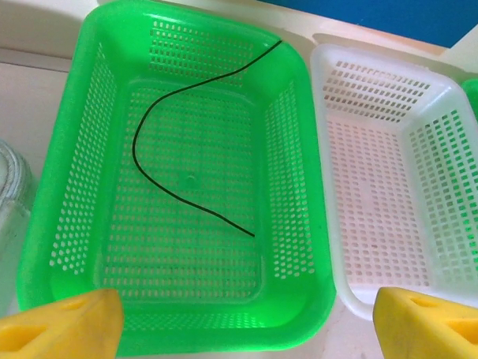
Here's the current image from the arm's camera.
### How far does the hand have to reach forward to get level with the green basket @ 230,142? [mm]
That'd be 347 mm.

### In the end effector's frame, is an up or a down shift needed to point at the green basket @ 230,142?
It's down in the gripper's frame.

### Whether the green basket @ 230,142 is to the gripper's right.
no

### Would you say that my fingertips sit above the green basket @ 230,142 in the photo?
No.

